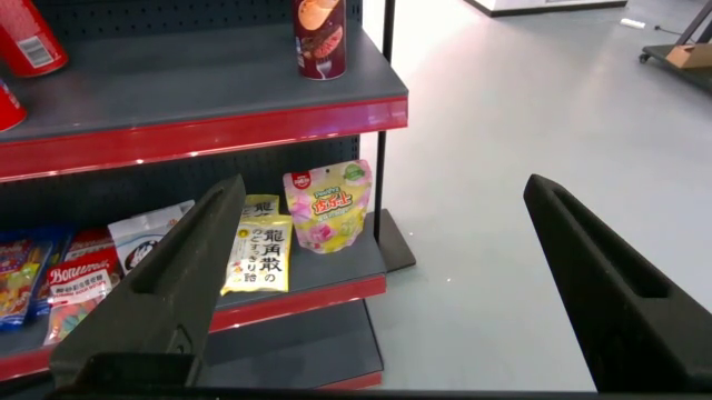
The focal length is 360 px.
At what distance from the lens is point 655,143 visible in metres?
2.168

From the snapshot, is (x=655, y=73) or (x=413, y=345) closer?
(x=413, y=345)

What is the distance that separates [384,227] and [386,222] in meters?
0.025

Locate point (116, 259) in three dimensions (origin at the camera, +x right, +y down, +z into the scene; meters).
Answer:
(-0.486, 0.124, 0.745)

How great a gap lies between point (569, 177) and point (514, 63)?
4.101ft

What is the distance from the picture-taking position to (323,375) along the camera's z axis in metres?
1.070

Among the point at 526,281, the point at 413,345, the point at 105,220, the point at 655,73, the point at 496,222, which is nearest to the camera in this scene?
the point at 105,220

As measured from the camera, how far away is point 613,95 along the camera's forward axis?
2512 millimetres

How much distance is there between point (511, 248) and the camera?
1.574 meters

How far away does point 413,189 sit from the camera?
5.960 feet

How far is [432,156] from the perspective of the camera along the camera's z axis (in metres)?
2.001

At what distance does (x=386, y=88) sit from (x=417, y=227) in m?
1.217

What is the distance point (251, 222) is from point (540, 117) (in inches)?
82.87

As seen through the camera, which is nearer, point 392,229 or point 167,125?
point 167,125

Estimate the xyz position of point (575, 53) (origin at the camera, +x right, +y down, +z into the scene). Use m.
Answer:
(1.797, -1.180, 2.964)

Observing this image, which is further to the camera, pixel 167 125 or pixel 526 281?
pixel 526 281

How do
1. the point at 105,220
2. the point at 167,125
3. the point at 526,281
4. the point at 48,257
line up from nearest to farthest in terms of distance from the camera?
the point at 167,125, the point at 48,257, the point at 105,220, the point at 526,281

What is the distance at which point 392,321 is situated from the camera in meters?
1.318

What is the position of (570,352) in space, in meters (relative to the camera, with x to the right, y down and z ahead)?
(0.747, 0.535, 1.264)

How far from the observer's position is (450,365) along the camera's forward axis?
1215mm

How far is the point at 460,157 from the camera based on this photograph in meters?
2.004

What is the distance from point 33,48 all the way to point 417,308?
125.4 cm

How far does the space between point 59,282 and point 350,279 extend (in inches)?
22.45
